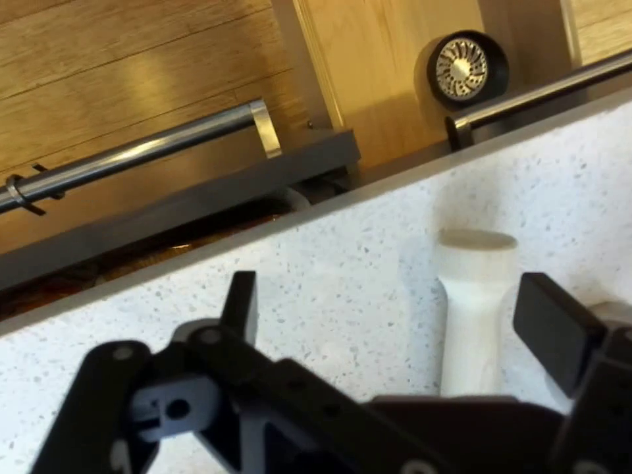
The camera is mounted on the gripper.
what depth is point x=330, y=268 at 27cm
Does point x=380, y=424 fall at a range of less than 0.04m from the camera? No
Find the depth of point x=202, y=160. 32cm
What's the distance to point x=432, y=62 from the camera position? 55cm
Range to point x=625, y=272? 31cm
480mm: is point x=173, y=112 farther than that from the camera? Yes
